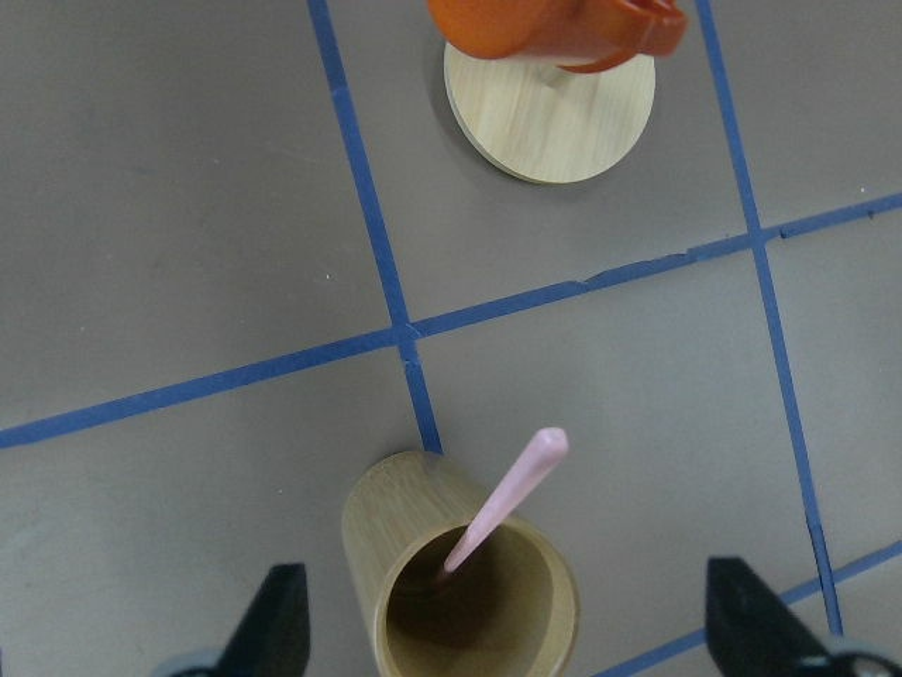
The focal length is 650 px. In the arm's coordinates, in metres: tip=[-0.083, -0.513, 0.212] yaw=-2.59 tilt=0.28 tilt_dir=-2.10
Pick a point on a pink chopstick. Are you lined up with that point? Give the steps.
Pink chopstick: pixel (506, 509)
Spot straight below the gripper: (400, 472)
Offset right in the image ≈ 0.015 m
Offset up in the image ≈ 0.006 m, after correcting for the viewing angle (in raw pixels, the point is below the landing spot)
Image right, in the arm's axes = (cos(yaw), sin(yaw)) = (cos(-2.59), sin(-2.59)) = (-0.852, -0.524)
Image up, in the arm's axes = (-sin(yaw), cos(yaw)) = (0.524, -0.852)
Move = offset right * image right + offset up * image up = 0.015 * (-0.852, -0.524) + 0.006 * (0.524, -0.852) = (-0.010, -0.013) m
Goal = tip + move = (-0.083, -0.513) + (-0.010, -0.013) = (-0.093, -0.526) m
Distance to move = sqrt((-0.010)^2 + (-0.013)^2) = 0.016 m
Lined up (within 0.02 m)? 0.016 < 0.02, so yes
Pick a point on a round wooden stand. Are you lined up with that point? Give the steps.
Round wooden stand: pixel (553, 126)
Spot straight below the gripper: (400, 472)
Offset right in the image ≈ 0.094 m
Offset up in the image ≈ 0.187 m
Image right, in the arm's axes = (cos(yaw), sin(yaw)) = (cos(-2.59), sin(-2.59)) = (-0.852, -0.524)
Image up, in the arm's axes = (-sin(yaw), cos(yaw)) = (0.524, -0.852)
Move = offset right * image right + offset up * image up = 0.094 * (-0.852, -0.524) + 0.187 * (0.524, -0.852) = (0.018, -0.209) m
Goal = tip + move = (-0.083, -0.513) + (0.018, -0.209) = (-0.065, -0.722) m
Distance to move = sqrt(0.018^2 + (-0.209)^2) = 0.210 m
Lined up (within 0.02 m)? 0.210 >= 0.02, so no
